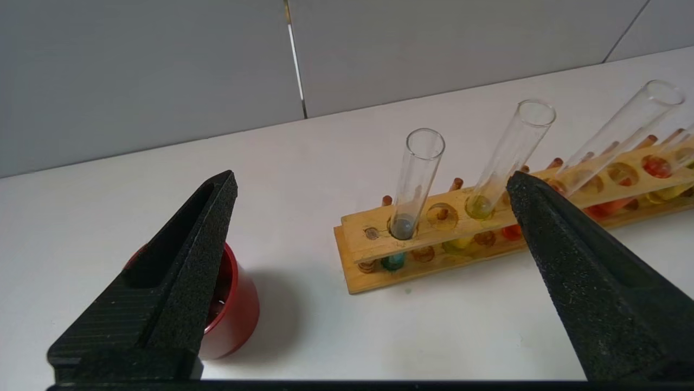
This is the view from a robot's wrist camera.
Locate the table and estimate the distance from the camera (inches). (373, 175), 15.1 inches
